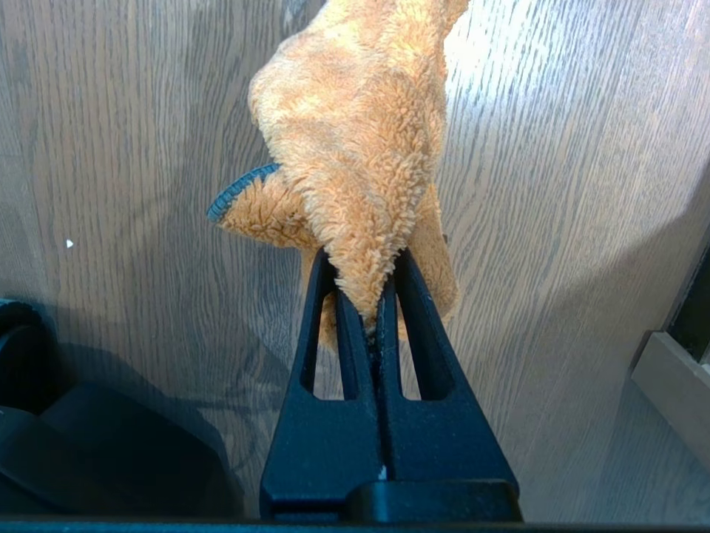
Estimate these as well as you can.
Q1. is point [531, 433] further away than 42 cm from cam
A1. Yes

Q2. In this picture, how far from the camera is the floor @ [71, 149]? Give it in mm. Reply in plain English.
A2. From where the picture was taken, the floor @ [71, 149] is about 402 mm away.

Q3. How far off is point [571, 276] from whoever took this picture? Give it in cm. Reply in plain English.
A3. In this image, the depth of point [571, 276] is roughly 45.5 cm.

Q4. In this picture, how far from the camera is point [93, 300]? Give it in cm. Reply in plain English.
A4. In camera coordinates, point [93, 300] has a depth of 46.7 cm.

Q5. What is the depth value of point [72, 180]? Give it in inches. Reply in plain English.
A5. The estimated depth of point [72, 180] from the camera is 16.3 in.

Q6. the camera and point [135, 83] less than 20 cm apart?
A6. No

